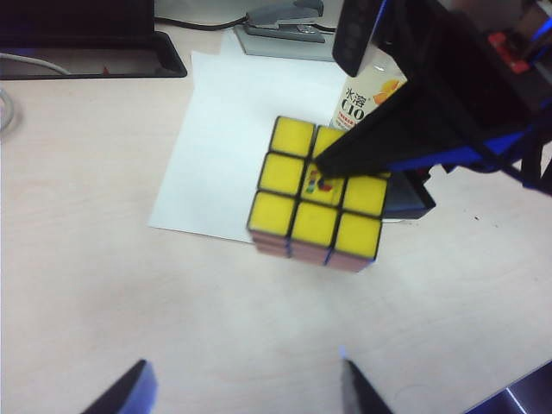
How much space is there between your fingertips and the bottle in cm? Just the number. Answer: 36.6
